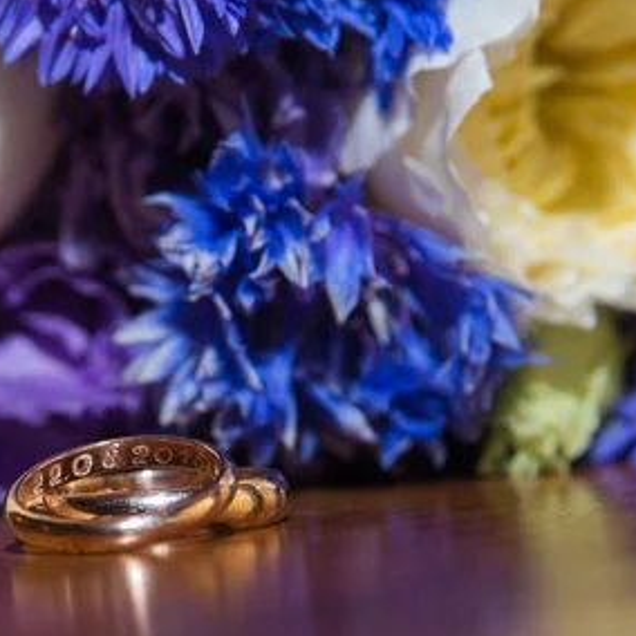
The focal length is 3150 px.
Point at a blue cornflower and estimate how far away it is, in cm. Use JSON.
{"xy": [314, 321], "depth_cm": 32.7}
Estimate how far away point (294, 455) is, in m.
0.337
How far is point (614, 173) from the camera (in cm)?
34.7
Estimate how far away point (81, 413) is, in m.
0.334
